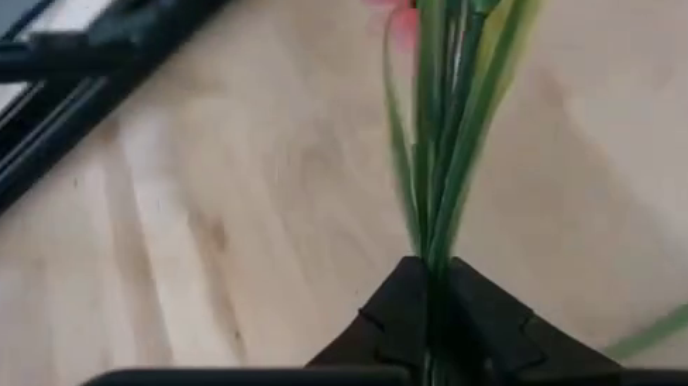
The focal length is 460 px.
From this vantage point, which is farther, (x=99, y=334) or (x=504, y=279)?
(x=99, y=334)

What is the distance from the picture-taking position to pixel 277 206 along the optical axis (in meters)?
0.248

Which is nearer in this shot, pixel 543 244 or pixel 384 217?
pixel 543 244

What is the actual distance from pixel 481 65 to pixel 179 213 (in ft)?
0.768

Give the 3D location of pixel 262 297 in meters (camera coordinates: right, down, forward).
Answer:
(-0.041, 0.053, 0.235)

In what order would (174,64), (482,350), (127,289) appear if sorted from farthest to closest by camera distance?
1. (174,64)
2. (127,289)
3. (482,350)

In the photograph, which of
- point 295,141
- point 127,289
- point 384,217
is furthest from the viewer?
point 127,289

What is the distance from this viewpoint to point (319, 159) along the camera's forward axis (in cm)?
24.2

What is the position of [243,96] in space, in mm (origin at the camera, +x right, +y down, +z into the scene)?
(-61, -59, 286)

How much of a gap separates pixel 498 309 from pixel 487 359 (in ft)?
0.041

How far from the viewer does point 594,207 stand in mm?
166

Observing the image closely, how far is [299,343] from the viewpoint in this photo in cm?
21.7

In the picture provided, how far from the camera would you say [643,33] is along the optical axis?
0.174m

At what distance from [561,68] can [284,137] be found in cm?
14.7

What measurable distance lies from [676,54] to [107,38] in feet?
1.090

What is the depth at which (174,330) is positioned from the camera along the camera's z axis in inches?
10.28

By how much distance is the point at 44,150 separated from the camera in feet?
1.190

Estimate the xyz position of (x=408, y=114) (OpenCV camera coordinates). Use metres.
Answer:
(0.032, -0.038, 0.221)

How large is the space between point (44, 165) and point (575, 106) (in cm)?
37.9

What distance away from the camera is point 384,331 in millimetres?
68

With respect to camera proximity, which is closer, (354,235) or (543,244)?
(543,244)

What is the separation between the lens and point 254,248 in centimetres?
24.8

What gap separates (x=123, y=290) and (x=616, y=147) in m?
0.283
